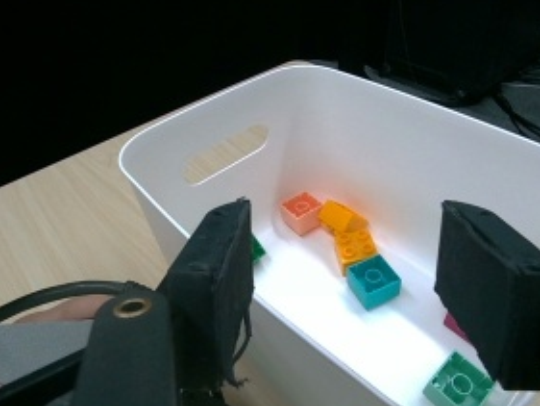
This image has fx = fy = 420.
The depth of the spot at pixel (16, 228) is 18.0 inches.
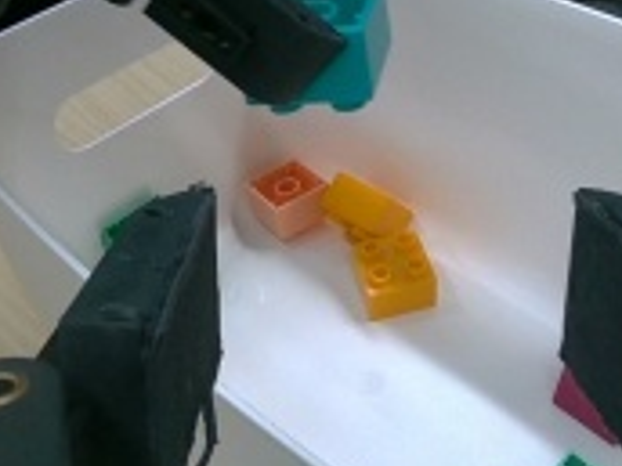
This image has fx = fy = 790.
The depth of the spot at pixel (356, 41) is 6.9 inches.
